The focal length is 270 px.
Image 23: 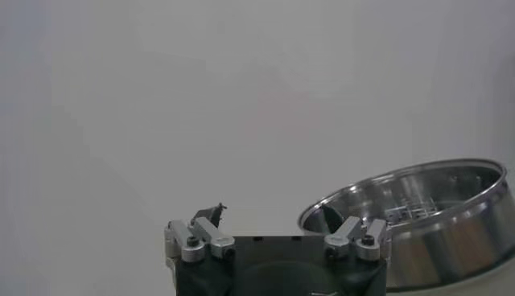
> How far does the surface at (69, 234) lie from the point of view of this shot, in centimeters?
Depth: 63.8 centimeters.
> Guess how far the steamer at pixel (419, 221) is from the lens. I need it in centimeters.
It's roughly 27.7 centimeters from the lens.
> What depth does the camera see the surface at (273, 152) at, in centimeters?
Estimated at 67.5 centimeters.
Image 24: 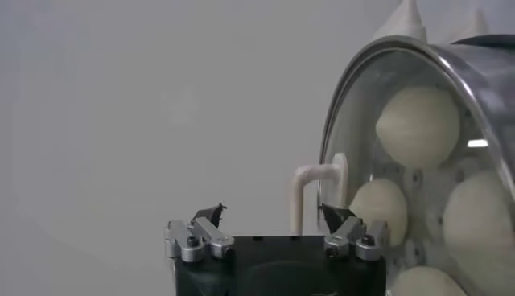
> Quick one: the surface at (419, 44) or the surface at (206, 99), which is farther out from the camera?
The surface at (206, 99) is further.
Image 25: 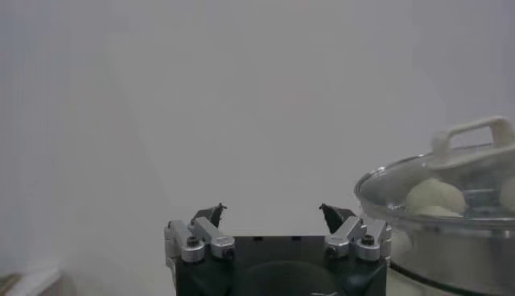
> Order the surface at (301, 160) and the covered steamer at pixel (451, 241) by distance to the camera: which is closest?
Pretty sure it's the covered steamer at pixel (451, 241).
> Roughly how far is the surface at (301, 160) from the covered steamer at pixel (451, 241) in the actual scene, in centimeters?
36.2 centimeters or so.
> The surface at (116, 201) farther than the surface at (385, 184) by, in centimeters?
Close to 13.3 centimeters.
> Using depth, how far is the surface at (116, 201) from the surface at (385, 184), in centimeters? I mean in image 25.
Somewhere around 51.3 centimeters.
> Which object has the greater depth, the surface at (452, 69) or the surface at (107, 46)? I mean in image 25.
The more distant is the surface at (452, 69).
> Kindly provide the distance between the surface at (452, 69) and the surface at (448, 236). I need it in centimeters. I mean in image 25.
Roughly 52.4 centimeters.
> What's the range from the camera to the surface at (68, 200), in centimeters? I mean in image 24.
46.5 centimeters, roughly.
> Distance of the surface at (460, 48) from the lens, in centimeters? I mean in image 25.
58.9 centimeters or so.
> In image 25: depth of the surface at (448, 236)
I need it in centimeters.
Its depth is about 22.7 centimeters.
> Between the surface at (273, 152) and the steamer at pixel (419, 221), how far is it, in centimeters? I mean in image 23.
That's roughly 42.4 centimeters.
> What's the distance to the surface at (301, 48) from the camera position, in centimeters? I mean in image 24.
51.6 centimeters.
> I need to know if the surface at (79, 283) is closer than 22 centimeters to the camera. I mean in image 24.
No.
